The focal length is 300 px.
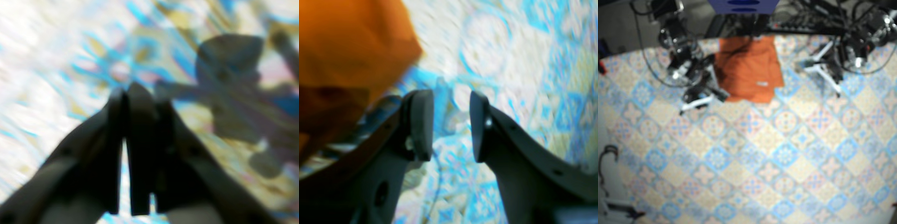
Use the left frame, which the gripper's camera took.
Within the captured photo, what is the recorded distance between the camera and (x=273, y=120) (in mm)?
187

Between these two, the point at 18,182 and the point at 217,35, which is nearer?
the point at 217,35

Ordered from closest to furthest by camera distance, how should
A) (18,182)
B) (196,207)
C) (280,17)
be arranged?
(196,207) < (280,17) < (18,182)

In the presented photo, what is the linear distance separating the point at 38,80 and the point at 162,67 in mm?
107

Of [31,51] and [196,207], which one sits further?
[31,51]

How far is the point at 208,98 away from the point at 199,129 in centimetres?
2.5

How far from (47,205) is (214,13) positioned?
0.144m

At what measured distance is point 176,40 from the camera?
18.7 cm

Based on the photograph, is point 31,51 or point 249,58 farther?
point 31,51

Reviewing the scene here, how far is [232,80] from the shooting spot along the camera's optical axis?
18.6cm

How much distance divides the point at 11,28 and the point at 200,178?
0.210m

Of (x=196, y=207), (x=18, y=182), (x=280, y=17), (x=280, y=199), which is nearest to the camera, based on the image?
(x=196, y=207)

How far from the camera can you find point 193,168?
77 mm

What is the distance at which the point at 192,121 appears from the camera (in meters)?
0.209

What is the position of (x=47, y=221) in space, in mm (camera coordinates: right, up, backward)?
(-22, -24, -63)

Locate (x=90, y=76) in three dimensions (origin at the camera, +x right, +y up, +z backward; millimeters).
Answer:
(-43, 26, -222)

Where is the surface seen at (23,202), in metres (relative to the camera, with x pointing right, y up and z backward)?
(-0.028, -0.020, -0.065)

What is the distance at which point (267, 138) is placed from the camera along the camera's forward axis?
0.635 ft

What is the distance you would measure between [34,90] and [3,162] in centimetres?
11.0

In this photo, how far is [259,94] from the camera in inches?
7.19

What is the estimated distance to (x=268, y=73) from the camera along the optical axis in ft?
0.575

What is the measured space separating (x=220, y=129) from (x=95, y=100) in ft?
0.312

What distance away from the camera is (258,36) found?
6.63 inches
